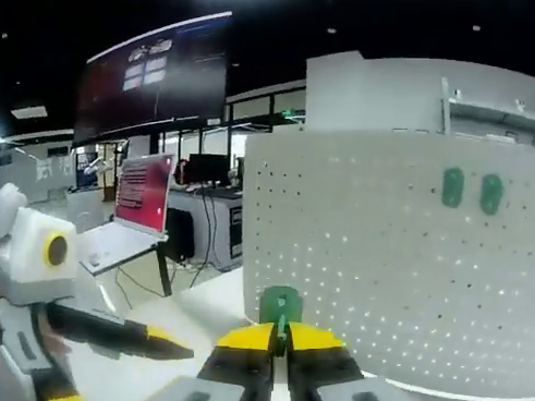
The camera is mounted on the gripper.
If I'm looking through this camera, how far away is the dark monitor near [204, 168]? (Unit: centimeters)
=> approx. 289.1 centimeters
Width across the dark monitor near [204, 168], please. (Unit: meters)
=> approx. 0.380 meters
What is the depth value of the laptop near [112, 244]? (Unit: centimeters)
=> approx. 54.3 centimeters
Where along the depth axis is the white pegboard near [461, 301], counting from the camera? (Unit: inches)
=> approx. 8.0 inches
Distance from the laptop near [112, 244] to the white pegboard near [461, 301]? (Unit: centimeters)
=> approx. 78.6 centimeters
